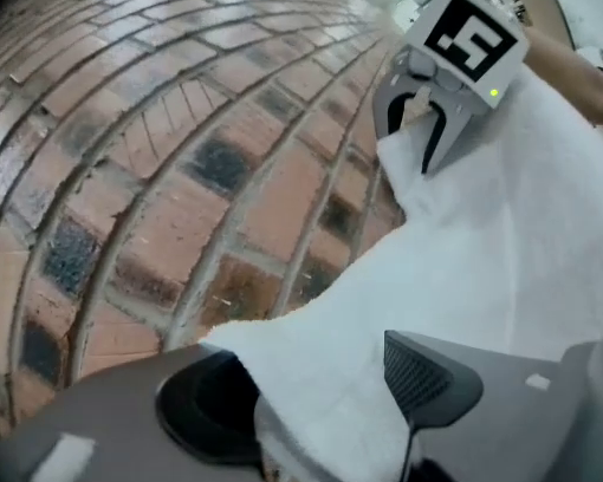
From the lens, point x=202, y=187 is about 11.9 cm away.
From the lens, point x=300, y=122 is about 17.4 cm away.
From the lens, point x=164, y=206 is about 10.4 cm away.
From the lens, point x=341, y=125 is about 20.6 cm away.
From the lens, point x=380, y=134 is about 18.2 cm away.
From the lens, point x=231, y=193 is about 12.8 cm away.
